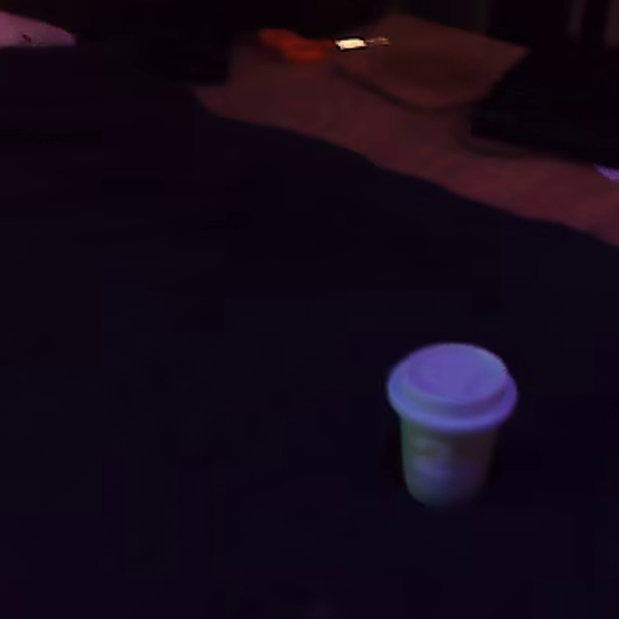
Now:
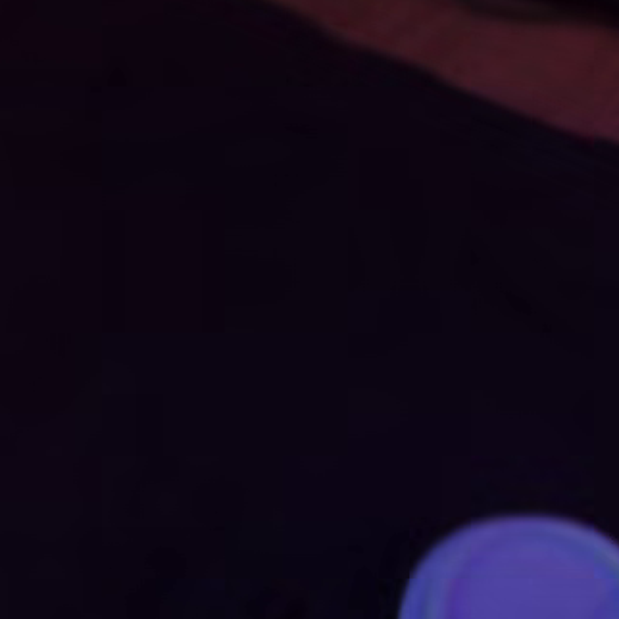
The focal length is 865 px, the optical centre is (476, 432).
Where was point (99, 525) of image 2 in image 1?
[242, 386]
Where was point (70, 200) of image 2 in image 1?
[222, 248]
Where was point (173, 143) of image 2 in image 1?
[281, 220]
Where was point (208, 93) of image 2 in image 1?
[301, 195]
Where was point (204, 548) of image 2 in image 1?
[296, 397]
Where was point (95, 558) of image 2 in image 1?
[241, 399]
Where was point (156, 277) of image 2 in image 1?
[271, 284]
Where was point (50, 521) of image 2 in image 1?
[218, 384]
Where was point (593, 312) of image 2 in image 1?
[524, 303]
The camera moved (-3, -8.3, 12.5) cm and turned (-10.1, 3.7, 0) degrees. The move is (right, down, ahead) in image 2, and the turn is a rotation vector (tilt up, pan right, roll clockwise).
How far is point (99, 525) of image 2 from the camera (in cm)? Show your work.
Match in image 1: (242, 386)
Lens distortion: small
Without the rotation = (242, 386) rotated by (10.1, -3.7, 0) degrees = (174, 227)
Disparity in y = 227 - 525 = -298 px
Pixels from centre = 227 - 432 = -205 px
Depth = (focal length × move down - pixels from centre × move ahead) / disparity = (865 × (-8.3) - (-205) × 12.5) / (-298) = (-7179.5 - (-2562.5)) / (-298) = -4617 / (-298) = 15.5 cm
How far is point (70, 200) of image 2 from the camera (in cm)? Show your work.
Match in image 1: (222, 248)
Lens distortion: small
Without the rotation = (222, 248) rotated by (10.1, -3.7, 0) degrees = (144, 74)
Disparity in y = 74 - 200 = -126 px
Pixels from centre = 74 - 432 = -358 px
Depth = (focal length × move down - pixels from centre × move ahead) / disparity = (865 × (-8.3) - (-358) × 12.5) / (-126) = (-7179.5 - (-4475)) / (-126) = -2704.5 / (-126) = 21.5 cm
